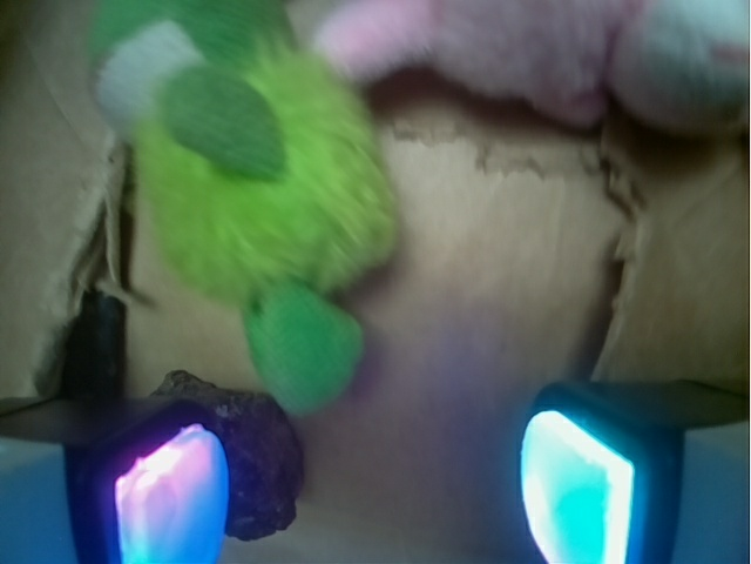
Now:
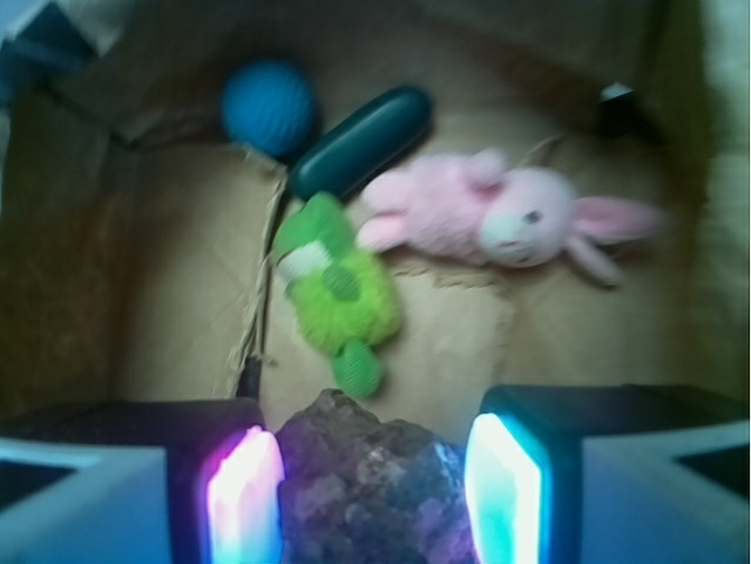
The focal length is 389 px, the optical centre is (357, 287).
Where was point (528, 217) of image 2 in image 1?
out of view
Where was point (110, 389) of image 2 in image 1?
out of view
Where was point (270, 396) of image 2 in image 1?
[145, 361]
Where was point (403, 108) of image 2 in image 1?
out of view
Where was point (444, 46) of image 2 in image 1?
out of view
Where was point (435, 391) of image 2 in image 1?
[457, 379]
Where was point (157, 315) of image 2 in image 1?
out of view
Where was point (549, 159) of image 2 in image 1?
out of view
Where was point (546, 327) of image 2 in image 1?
[692, 271]
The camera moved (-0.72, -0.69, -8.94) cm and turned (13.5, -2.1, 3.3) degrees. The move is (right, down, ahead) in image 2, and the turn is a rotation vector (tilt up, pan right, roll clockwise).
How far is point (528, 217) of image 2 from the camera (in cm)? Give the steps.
In image 1: out of view, so can't triangulate
Depth ≈ 13.0 cm
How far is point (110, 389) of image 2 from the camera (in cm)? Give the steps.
In image 1: out of view, so can't triangulate
Depth ≈ 18.7 cm
